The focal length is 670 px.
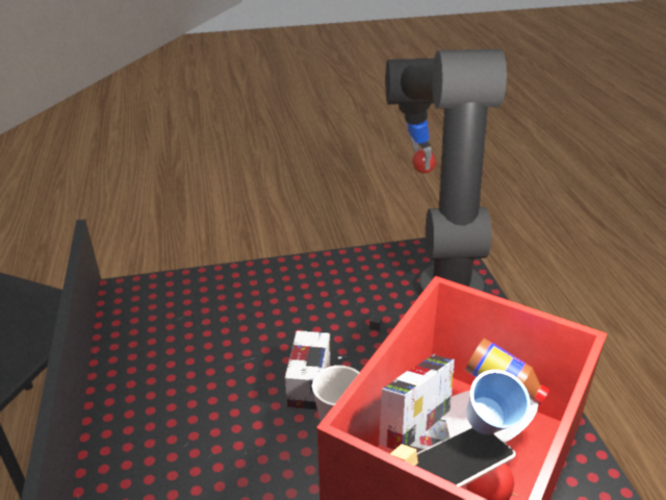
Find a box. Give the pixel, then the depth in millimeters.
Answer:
(415,401), 987 millimeters

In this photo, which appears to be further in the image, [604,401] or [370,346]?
[604,401]

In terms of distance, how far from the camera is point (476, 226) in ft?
4.505

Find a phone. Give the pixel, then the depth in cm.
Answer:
(465, 456), 98.0 cm

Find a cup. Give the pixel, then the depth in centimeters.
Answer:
(496,402), 104.6 centimeters

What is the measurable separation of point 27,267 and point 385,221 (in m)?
1.504

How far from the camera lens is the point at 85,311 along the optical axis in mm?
1371

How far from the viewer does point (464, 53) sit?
1.246 metres

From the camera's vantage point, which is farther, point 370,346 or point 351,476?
point 370,346

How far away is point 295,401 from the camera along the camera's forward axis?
1.234m

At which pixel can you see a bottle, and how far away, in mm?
(506, 363), 1090 mm

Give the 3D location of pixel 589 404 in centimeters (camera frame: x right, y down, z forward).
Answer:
(80.0, 48.2, 208.7)

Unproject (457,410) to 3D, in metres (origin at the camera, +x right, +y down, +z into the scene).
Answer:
(0.225, 0.291, 1.211)

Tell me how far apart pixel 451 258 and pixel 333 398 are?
1.344 feet

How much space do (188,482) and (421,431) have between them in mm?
402

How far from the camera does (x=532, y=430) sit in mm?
1192

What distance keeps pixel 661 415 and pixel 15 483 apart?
183.4 centimetres

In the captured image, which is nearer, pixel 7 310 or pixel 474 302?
pixel 474 302

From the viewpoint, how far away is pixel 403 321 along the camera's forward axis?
1109 millimetres

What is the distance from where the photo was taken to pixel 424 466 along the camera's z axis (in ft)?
3.148

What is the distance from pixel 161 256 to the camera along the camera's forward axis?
2.758m
